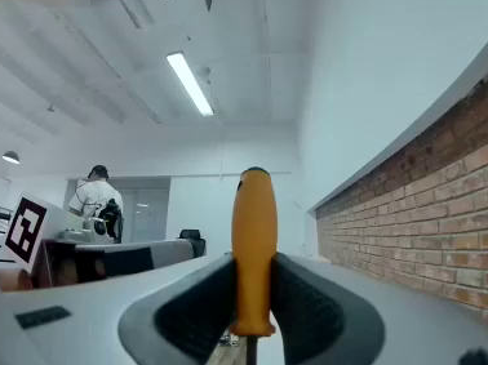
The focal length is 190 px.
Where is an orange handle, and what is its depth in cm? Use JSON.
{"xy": [254, 207], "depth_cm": 11.1}
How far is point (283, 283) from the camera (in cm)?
9.0
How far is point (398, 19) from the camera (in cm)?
49.9
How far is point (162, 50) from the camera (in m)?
2.287
